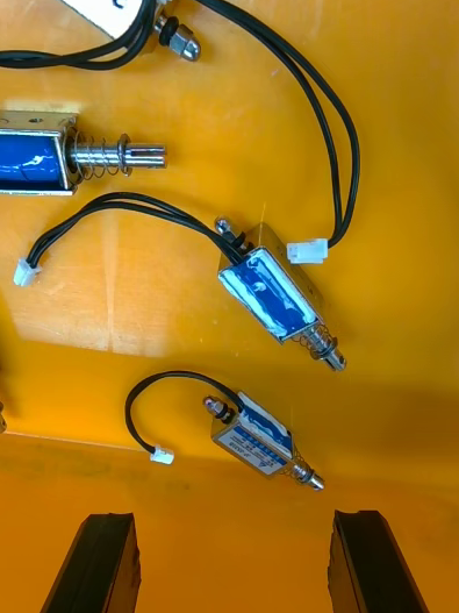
Question: The surface at 92,112 or the surface at 69,264, which one's closer?
Answer: Measured from the camera, the closer of the surface at 69,264 and the surface at 92,112 is the surface at 92,112.

Question: Camera-wise, the surface at 38,313 or the surface at 388,4, which is closer?
Answer: Of the surface at 38,313 and the surface at 388,4, the camera is closer to the surface at 388,4.

Question: Estimate how far from the lens the surface at 243,248 is. Answer in meters.
Answer: The surface at 243,248 has a depth from the camera of 0.119 m.

